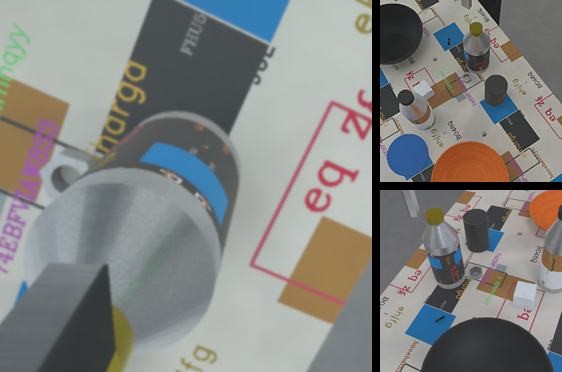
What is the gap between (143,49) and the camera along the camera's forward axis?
296mm

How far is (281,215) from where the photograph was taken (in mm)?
313

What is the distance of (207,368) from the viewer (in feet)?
1.160

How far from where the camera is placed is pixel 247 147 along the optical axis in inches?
11.94

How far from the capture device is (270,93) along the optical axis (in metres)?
0.292

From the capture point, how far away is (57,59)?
306 millimetres

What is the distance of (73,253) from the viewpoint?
0.581 feet

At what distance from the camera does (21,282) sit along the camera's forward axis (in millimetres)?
354
